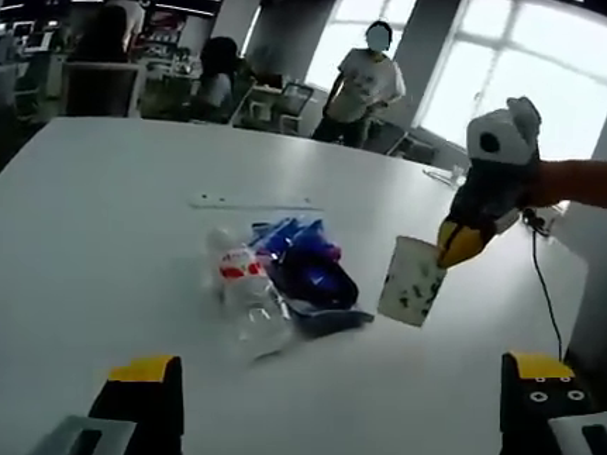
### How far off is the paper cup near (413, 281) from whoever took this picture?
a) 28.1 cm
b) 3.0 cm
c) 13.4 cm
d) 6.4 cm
a

